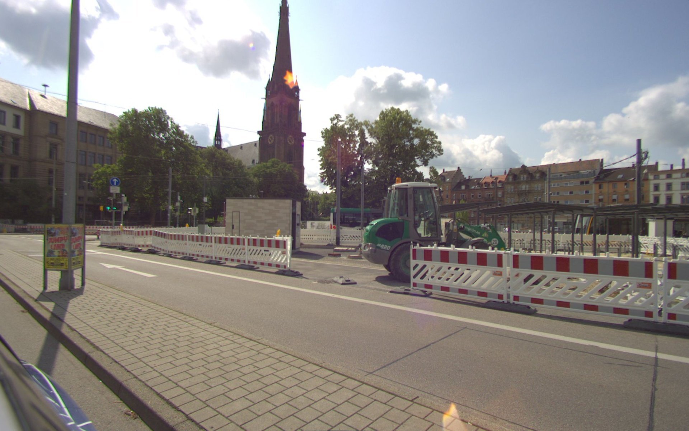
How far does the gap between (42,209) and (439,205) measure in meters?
63.4

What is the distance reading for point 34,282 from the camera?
7.79 metres

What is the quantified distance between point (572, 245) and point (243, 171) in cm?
6207

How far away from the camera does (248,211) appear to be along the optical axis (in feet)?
65.1

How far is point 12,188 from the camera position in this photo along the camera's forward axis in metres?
57.8

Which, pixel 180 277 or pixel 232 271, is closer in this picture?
pixel 180 277

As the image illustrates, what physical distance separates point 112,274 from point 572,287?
42.5ft

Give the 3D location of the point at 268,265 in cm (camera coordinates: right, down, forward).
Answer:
(-229, 162, 1169)

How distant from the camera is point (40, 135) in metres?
60.7

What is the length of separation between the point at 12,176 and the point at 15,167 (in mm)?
1462

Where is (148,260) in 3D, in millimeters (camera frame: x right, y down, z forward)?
(-7784, 1859, 14647)

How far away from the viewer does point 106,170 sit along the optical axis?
59.3 metres

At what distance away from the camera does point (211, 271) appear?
11.4 m

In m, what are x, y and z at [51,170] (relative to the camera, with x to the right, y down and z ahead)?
(-50.18, -7.47, 62.41)

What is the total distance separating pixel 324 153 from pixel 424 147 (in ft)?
53.8

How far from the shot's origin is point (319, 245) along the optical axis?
24575mm

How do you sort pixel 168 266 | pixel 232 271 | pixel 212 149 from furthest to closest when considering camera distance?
pixel 212 149 > pixel 168 266 > pixel 232 271

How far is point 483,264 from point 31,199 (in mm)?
68903

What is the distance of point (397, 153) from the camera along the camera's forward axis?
59.5 metres

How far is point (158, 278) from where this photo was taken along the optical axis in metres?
9.62

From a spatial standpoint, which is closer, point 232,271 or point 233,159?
point 232,271

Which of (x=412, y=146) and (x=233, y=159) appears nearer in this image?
(x=412, y=146)

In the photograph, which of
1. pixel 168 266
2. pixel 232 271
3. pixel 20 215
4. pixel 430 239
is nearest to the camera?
pixel 430 239
